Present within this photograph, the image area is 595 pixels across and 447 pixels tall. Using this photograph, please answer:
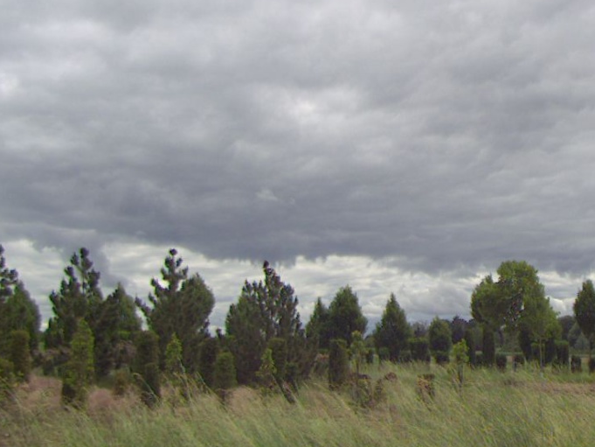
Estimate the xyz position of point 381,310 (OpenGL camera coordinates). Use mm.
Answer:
(5488, -5327, -55393)

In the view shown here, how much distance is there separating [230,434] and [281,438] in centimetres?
51

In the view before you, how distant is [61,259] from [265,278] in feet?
21.6

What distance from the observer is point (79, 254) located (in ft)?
95.2

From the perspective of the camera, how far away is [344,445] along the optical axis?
7.79 metres

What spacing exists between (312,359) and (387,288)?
97.3 feet

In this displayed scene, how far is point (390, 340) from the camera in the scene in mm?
54764

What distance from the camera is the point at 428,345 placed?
55.1 m

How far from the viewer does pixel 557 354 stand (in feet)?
157

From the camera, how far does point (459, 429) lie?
8827 millimetres

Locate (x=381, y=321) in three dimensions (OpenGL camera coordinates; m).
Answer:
(5.46, -6.00, -55.26)

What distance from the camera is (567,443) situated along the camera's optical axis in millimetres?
8264

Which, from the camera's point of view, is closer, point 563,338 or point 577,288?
point 563,338

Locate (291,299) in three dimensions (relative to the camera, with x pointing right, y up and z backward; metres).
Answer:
(-0.14, -2.24, -26.66)

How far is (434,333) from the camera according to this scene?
2159 inches

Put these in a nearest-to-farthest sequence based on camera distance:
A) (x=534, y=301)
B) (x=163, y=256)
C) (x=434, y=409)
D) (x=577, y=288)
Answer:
(x=434, y=409)
(x=163, y=256)
(x=534, y=301)
(x=577, y=288)

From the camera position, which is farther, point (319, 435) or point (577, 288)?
point (577, 288)

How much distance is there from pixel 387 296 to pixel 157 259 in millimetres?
29540

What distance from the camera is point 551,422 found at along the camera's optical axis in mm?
8608

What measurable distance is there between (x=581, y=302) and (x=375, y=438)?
48844 millimetres

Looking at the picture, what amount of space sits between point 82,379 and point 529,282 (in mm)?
22817

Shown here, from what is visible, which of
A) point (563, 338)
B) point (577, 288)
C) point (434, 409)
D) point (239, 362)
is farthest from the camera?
point (577, 288)

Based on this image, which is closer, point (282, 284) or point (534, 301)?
point (282, 284)
